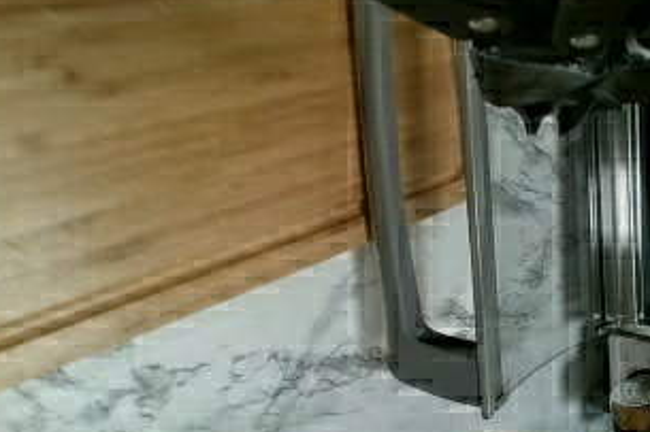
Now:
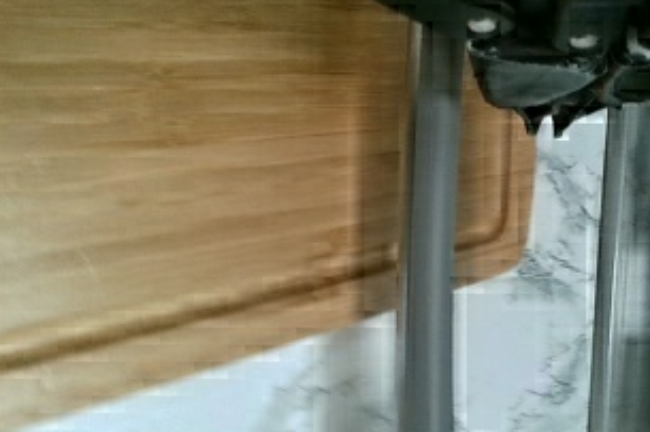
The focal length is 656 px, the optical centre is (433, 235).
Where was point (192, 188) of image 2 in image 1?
[268, 172]
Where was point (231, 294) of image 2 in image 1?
[297, 230]
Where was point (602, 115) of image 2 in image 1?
hidden
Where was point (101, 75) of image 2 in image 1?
[213, 119]
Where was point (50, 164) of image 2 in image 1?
[195, 171]
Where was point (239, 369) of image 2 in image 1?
[308, 275]
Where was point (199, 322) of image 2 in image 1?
[282, 247]
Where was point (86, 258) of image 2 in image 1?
[220, 218]
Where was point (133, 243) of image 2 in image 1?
[242, 207]
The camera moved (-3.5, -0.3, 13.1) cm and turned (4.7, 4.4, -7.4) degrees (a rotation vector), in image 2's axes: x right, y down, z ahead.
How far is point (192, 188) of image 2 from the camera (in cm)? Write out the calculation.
Match in image 1: (268, 172)
Lens distortion: small
Without the rotation = (268, 172) rotated by (-4.7, -4.4, 7.4) degrees = (221, 201)
Shift in x = 221 − 192 = 29 px
Pixels from centre = 221 − 433 = -212 px
Depth = (focal length × move right − pixels from centre × move ahead) ÷ shift = (656 × (-3.5) − (-212) × 13.1) ÷ 29 = (-2296 − (-2777.2)) ÷ 29 = 481.2 ÷ 29 = 16.6 cm
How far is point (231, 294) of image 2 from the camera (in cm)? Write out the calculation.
Match in image 1: (297, 230)
Lens distortion: small
Without the rotation = (297, 230) rotated by (-4.7, -4.4, 7.4) degrees = (242, 263)
Shift in y = 263 − 294 = -31 px
Pixels from centre = 263 − 235 = 28 px
Depth = (focal length × move down − pixels from centre × move ahead) ÷ shift = (656 × (-0.3) − 28 × 13.1) ÷ (-31) = (-196.8 − 366.8) ÷ (-31) = -563.6 ÷ (-31) = 18.2 cm
